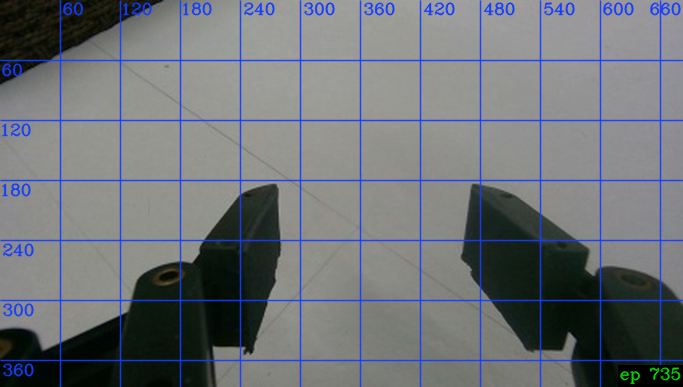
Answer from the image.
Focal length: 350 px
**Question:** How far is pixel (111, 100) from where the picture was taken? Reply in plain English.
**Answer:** Pixel (111, 100) lies at roughly 24.3 centimeters from the camera.

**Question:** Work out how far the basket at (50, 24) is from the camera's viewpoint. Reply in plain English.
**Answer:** In this image, the depth of the basket at (50, 24) is roughly 26.7 centimeters.

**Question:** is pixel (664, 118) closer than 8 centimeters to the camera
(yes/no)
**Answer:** No.

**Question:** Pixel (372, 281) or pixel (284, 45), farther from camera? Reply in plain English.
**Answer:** Comparing pixel (284, 45) and pixel (372, 281), the more distant object is pixel (284, 45).

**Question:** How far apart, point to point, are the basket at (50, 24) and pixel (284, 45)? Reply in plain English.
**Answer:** The distance separating the basket at (50, 24) and pixel (284, 45) is roughly 18.0 centimeters.

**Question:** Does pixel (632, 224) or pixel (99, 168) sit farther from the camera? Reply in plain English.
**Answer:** Given pixel (632, 224) and pixel (99, 168), the farther one from the lens is pixel (99, 168).

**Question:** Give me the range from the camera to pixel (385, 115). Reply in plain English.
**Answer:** Seen from the camera, pixel (385, 115) lies at a depth of 21.5 centimeters.

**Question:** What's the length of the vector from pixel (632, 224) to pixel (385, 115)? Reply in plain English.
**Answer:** The 3D distance between pixel (632, 224) and pixel (385, 115) comes to 13.5 centimeters.

